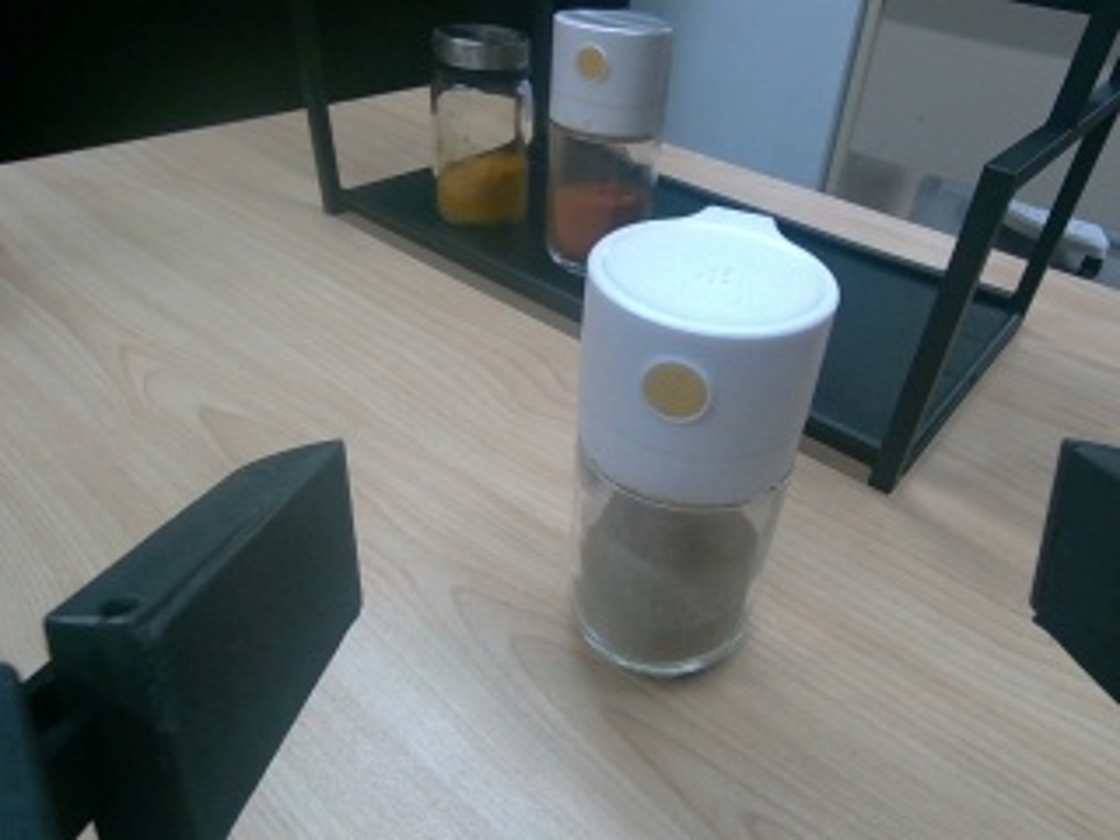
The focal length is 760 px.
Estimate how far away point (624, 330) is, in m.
0.185
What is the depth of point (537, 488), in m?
0.342
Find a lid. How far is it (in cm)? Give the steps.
Pixel: (708, 299)
Opposite edges: (583, 342), (816, 368)
Size in pixels = sqrt((816 - 583)**2 + (368 - 342)**2) = 234 px
Physical size ~ 5.9 cm
Depth = focal length * physical size / size in pixels = 760 * 5.9 / 234 = 19.2 cm
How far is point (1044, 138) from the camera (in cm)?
29.7
